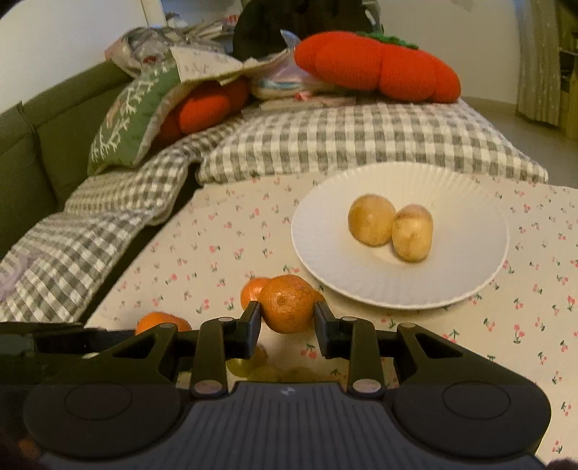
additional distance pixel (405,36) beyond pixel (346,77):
102.3 centimeters
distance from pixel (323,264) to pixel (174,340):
15.2 centimeters
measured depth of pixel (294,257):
28.3 centimeters
